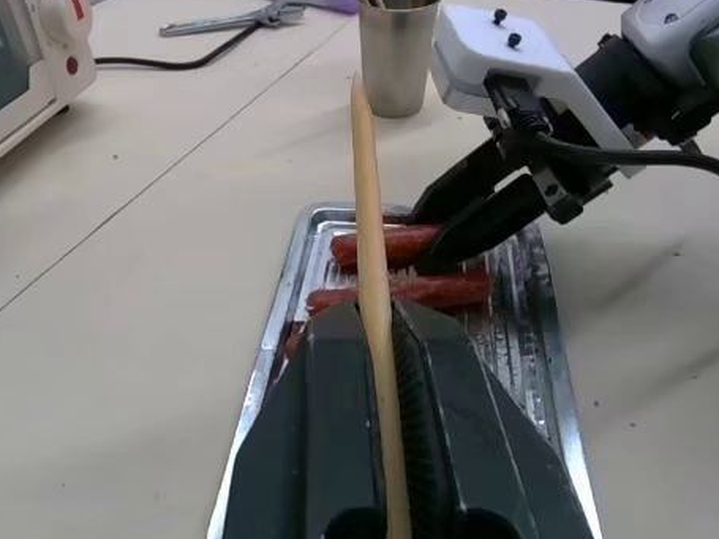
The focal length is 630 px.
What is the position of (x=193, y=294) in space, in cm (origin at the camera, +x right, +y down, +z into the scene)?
(-8.7, 1.3, 32.3)

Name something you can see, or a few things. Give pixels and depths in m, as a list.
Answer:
- wooden skewer [372,264]: 0.101 m
- tray [541,351]: 0.289 m
- cup [397,49]: 0.449 m

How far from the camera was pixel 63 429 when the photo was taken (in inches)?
10.15

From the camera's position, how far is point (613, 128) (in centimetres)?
27.3

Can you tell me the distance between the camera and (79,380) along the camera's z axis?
0.915ft

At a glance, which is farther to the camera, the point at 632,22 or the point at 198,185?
the point at 198,185

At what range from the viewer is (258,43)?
0.590 m

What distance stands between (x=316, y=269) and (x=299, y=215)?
48mm

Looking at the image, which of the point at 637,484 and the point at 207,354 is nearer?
the point at 637,484

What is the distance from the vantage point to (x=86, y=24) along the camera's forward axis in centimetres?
42.2

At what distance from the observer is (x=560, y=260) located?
0.347 meters

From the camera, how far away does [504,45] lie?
10.61 inches

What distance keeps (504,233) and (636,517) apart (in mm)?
137

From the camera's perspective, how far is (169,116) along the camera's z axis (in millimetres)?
479

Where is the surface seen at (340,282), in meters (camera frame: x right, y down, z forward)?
(-0.010, 0.007, 0.322)

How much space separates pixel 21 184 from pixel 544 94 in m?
0.334

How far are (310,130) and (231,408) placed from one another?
25.6cm

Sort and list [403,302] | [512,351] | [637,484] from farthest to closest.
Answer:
[512,351]
[637,484]
[403,302]
